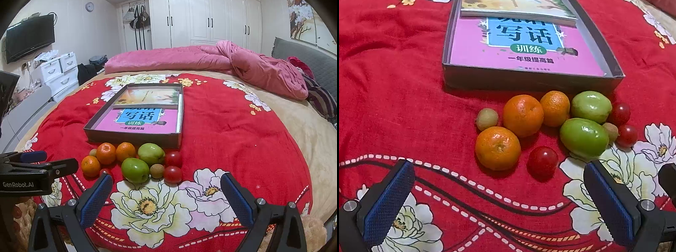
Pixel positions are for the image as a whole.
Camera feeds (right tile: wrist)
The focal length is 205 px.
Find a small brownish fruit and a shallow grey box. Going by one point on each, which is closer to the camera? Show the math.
Small brownish fruit: at (487, 118), depth ≈ 19.8 cm
Shallow grey box: at (531, 83), depth ≈ 22.5 cm
Depths: 19.8 < 22.5
Closer to the camera: small brownish fruit
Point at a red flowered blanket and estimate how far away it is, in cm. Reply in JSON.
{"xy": [350, 81], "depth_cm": 20.7}
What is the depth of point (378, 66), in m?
0.230
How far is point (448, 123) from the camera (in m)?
0.200
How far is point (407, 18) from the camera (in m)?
0.283
